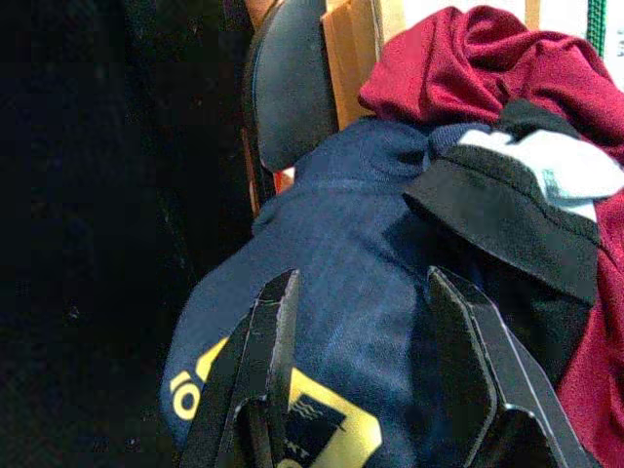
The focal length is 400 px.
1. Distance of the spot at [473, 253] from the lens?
approx. 4.9 inches
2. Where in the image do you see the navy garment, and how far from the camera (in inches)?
[331, 322], 5.3 inches
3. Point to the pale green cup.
No pale green cup in view, so I can't say.
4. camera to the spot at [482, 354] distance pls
approx. 3.0 inches
